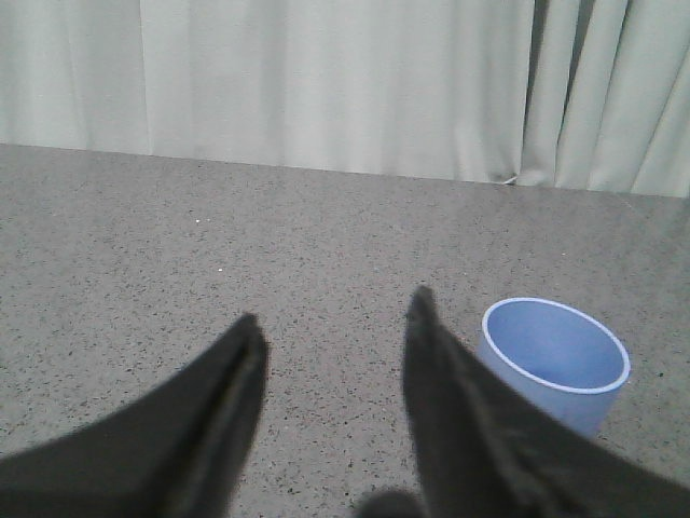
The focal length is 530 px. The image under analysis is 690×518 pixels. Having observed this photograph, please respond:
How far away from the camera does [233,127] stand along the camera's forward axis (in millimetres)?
727

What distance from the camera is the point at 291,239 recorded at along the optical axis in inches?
22.80

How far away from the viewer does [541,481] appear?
0.07m

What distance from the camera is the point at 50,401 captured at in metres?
0.36

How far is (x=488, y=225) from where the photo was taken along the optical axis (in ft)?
2.16

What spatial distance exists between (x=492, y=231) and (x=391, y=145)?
200mm

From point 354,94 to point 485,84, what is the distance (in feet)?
0.59

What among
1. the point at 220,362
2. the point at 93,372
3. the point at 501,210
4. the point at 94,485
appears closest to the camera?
the point at 94,485

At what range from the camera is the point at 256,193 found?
2.198ft

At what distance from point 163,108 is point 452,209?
40.6cm

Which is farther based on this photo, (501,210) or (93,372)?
(501,210)

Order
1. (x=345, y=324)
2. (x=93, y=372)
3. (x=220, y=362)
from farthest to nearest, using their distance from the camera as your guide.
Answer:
(x=345, y=324), (x=93, y=372), (x=220, y=362)

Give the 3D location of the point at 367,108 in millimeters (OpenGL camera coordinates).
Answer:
(29, 174, -727)

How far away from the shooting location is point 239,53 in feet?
2.22

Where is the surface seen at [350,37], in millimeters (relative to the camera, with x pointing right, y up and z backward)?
(7, 256, -687)

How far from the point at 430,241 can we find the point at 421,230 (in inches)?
1.03

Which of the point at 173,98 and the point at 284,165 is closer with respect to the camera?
the point at 173,98

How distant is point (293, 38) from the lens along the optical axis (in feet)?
2.24

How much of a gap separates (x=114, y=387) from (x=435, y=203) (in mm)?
454

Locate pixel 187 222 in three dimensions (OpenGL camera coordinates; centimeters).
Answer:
(-17.6, 1.4, -58.7)

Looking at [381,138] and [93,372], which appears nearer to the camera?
[93,372]

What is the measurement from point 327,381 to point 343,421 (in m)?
0.04

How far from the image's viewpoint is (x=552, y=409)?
0.27 meters
